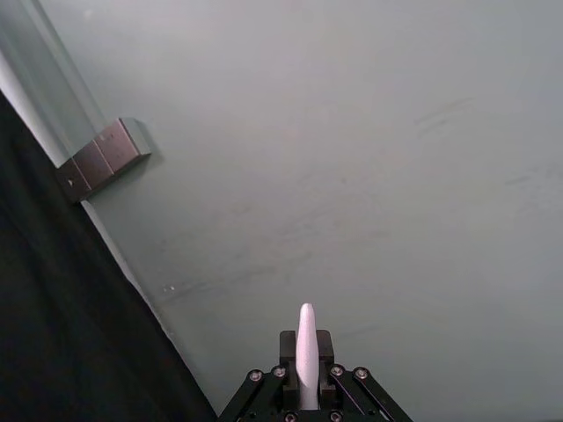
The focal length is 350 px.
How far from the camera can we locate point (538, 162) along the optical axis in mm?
512

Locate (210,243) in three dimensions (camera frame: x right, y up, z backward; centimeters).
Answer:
(-15.6, -7.1, -76.9)

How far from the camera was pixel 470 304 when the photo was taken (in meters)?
0.61

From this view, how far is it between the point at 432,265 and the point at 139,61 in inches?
27.03

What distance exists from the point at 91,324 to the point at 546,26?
40.44 inches

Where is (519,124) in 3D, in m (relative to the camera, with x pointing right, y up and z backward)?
(0.352, 0.129, -0.507)

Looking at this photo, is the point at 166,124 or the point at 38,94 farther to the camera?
the point at 38,94

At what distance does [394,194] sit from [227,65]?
382 mm

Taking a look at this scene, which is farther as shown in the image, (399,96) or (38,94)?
(38,94)

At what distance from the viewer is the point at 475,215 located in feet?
1.85

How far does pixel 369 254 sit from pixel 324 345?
0.52 metres

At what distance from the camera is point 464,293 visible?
60.8 cm

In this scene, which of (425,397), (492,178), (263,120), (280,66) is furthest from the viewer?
(425,397)

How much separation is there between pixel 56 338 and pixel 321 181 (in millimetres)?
689

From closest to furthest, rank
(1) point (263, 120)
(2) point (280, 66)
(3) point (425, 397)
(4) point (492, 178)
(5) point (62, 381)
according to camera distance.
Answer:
(4) point (492, 178) < (2) point (280, 66) < (1) point (263, 120) < (3) point (425, 397) < (5) point (62, 381)

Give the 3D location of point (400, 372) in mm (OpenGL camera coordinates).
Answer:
(243, -326, -698)

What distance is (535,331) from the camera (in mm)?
586

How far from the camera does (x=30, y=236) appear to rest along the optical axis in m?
0.78

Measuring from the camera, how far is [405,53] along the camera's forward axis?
0.53 metres

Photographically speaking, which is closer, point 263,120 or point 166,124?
point 263,120

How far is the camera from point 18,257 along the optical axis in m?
0.76

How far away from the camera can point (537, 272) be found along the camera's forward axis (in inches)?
21.92

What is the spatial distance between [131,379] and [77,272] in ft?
0.96
